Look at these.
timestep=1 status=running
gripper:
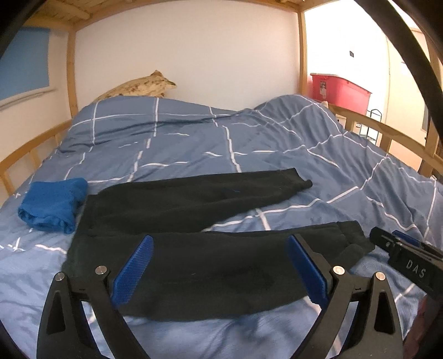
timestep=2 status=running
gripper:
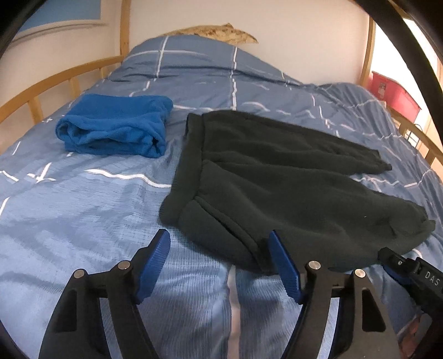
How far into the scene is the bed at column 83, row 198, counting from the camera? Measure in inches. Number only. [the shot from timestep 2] 6.2
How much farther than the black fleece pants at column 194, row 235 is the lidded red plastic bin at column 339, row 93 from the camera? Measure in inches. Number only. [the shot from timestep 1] 22.7
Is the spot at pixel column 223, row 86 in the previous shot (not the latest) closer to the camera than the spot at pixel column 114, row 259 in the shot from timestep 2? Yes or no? No
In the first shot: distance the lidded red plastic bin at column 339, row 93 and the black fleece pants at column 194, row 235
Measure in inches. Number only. 50.5
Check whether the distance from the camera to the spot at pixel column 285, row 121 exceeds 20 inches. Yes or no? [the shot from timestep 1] Yes
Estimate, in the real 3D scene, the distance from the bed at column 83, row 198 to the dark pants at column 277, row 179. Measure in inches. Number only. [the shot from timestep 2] 9.2
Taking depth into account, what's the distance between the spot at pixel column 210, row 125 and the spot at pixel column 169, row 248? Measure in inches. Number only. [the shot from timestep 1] 29.2
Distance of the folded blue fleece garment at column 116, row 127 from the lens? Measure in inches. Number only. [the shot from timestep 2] 8.5
